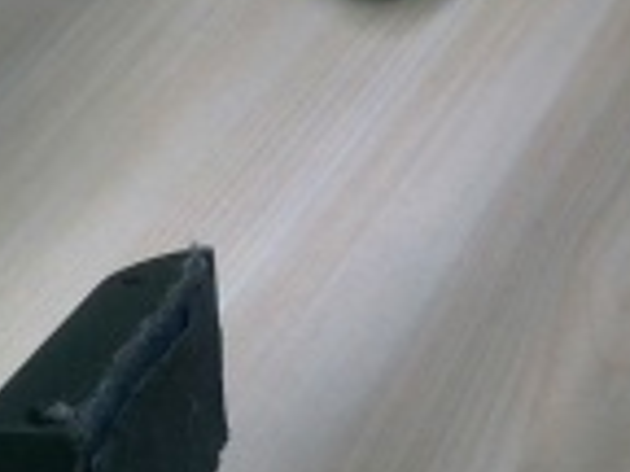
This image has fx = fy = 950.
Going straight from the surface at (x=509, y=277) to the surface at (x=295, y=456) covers 5.4 centimetres.
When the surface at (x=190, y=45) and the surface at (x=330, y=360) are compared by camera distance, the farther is the surface at (x=190, y=45).
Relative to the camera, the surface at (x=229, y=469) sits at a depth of 16.6 centimetres.
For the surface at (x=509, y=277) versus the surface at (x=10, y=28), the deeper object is the surface at (x=10, y=28).
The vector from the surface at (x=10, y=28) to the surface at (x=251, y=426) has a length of 12.3 centimetres.
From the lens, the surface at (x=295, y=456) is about 16.6 centimetres away.
